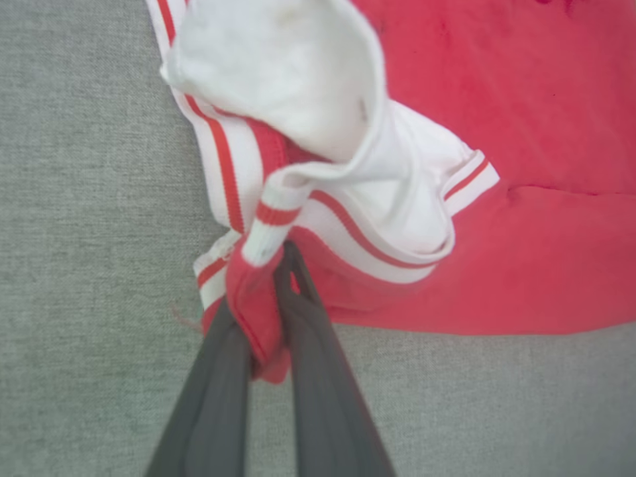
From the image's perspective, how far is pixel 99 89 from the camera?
0.12 meters

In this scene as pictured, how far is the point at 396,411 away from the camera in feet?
0.52

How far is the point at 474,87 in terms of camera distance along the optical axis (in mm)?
181

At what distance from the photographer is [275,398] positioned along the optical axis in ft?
0.44

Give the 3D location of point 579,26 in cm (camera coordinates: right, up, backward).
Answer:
(18.2, 14.8, -22.8)

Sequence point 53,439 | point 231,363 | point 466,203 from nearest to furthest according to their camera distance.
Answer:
point 231,363
point 53,439
point 466,203

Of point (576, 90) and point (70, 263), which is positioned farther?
point (576, 90)

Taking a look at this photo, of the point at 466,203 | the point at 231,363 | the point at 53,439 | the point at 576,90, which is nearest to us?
the point at 231,363

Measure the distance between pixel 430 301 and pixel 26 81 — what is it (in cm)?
19.4

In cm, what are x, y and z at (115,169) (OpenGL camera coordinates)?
(-7.9, 2.7, -11.8)

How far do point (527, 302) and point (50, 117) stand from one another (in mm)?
239

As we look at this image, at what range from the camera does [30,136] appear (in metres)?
0.11

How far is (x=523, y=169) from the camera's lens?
0.18 metres

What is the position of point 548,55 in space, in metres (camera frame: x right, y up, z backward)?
(0.147, 0.117, -0.211)

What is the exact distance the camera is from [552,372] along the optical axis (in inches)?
7.59

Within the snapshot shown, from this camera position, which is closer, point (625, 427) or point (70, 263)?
point (70, 263)

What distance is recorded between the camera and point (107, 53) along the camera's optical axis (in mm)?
122

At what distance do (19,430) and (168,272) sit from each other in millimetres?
74

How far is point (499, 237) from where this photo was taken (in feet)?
0.56

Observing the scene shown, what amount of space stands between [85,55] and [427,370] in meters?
0.21

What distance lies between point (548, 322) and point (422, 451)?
0.10 meters

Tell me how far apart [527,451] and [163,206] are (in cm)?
22.9

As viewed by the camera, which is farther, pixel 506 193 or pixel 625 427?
pixel 625 427
